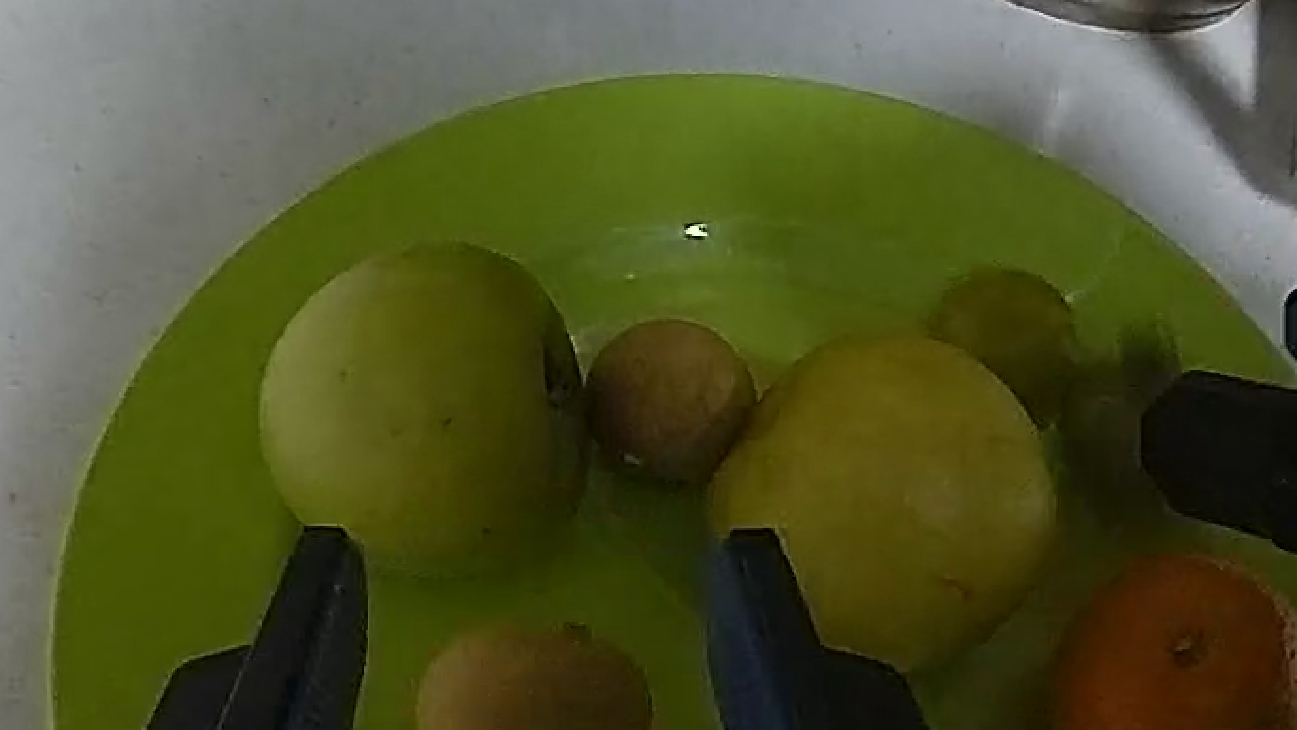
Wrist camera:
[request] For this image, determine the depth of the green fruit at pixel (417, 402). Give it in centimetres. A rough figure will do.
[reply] It's roughly 15 cm from the lens.
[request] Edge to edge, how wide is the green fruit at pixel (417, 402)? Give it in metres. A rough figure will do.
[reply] About 0.05 m, judging by the image.
